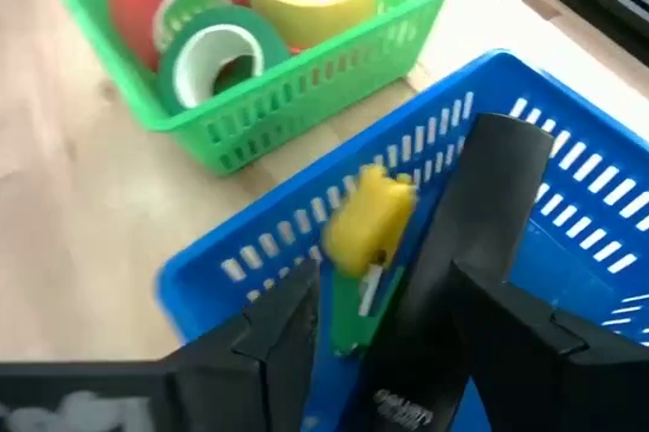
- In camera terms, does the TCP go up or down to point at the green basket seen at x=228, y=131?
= up
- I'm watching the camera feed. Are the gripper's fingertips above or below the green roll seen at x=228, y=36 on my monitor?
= below
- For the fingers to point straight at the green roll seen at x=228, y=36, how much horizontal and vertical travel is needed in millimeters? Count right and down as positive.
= [-69, -69]
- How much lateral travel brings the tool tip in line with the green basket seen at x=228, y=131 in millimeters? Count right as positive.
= -62
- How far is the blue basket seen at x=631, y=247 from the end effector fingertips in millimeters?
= 103
